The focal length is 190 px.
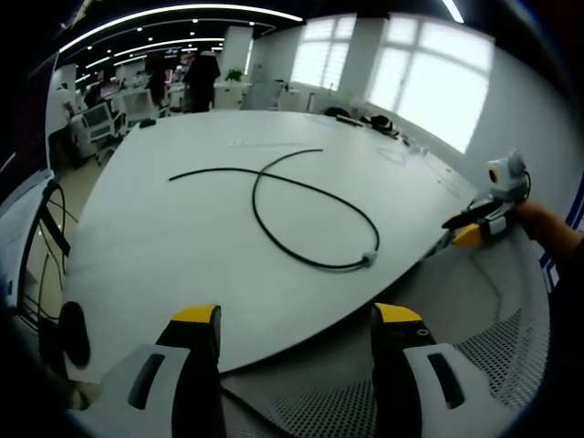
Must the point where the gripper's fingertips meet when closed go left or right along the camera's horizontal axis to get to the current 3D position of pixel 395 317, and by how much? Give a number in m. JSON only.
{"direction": "right", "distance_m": 0.050}

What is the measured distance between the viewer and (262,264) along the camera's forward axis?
0.929 ft

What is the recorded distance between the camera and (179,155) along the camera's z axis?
0.481 m

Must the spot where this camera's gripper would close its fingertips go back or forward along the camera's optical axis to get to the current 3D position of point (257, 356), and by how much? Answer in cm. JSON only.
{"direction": "forward", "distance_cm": 6.7}

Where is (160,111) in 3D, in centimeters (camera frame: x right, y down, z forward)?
(-160.5, -130.2, 159.4)

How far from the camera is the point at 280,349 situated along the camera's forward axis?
195 mm

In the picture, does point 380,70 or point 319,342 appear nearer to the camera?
point 319,342

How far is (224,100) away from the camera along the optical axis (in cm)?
244.9

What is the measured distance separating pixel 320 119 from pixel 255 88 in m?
0.672

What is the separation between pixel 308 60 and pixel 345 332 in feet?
14.106

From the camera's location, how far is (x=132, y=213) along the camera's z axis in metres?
0.288

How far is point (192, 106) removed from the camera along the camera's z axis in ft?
6.741

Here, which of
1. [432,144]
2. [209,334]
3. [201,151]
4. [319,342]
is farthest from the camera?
[432,144]

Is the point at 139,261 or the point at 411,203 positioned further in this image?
the point at 411,203

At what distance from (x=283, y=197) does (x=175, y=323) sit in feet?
1.188

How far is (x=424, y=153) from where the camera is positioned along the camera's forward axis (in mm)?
1295

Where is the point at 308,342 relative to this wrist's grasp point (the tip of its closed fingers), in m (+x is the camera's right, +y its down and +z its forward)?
(0.014, 0.097, 0.096)

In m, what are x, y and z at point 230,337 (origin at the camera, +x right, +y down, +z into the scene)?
(-0.078, 0.139, 0.192)

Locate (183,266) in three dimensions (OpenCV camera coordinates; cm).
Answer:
(-16.4, 6.7, 24.6)

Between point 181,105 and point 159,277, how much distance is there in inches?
125.04

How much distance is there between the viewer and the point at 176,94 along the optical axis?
2172 millimetres

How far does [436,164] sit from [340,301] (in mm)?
1539

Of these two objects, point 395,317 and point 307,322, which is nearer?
point 395,317

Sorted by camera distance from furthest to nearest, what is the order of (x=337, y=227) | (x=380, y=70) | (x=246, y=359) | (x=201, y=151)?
(x=380, y=70) → (x=201, y=151) → (x=337, y=227) → (x=246, y=359)

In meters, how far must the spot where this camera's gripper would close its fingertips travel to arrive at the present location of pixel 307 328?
0.133

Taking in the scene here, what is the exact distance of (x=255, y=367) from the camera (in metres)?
0.173
